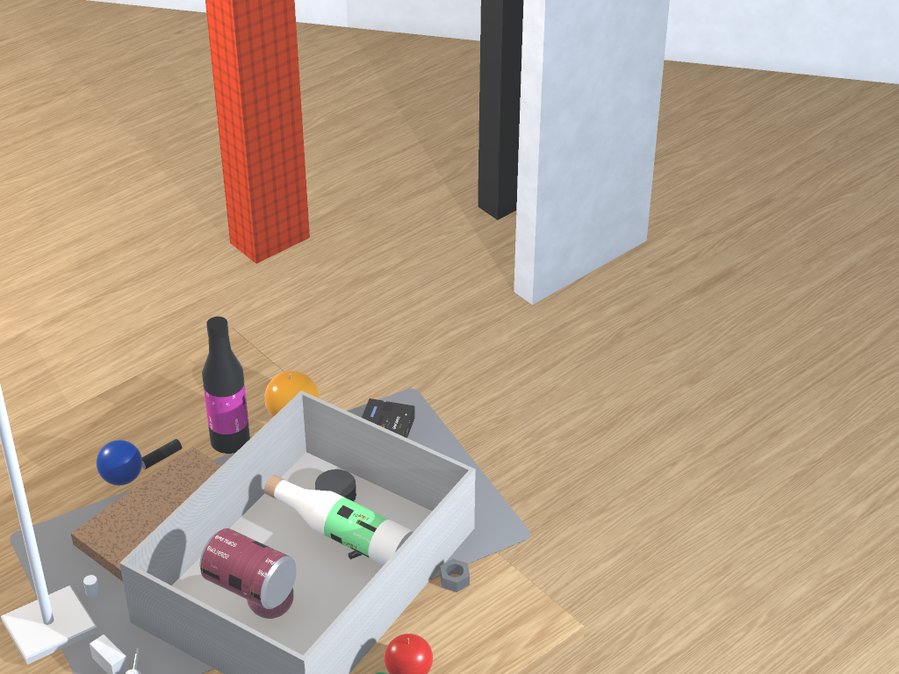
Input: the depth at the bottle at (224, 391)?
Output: 2.49m
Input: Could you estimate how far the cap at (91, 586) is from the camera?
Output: 2.34m
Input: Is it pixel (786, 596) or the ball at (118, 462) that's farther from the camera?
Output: Pixel (786, 596)
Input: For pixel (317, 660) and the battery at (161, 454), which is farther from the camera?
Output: The battery at (161, 454)
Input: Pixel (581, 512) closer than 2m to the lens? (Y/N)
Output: N
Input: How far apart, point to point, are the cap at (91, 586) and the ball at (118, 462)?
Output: 0.21m
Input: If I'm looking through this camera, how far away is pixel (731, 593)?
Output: 3.16m
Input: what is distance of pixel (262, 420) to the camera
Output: 2.62m
